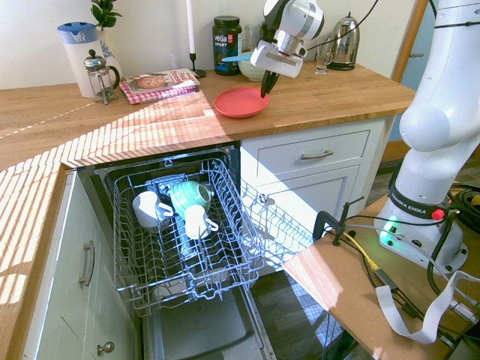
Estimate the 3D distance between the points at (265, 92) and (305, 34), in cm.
24.4
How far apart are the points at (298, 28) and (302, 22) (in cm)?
1.9
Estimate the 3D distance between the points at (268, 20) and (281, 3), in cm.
6.3
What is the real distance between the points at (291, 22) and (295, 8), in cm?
3.5
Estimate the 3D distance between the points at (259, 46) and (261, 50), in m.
0.01
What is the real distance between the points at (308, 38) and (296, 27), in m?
0.06
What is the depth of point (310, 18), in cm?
80.7
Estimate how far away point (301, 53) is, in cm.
98.4
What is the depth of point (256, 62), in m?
0.94
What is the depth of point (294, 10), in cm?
78.8
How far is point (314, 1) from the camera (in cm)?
83.4
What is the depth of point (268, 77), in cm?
100.4
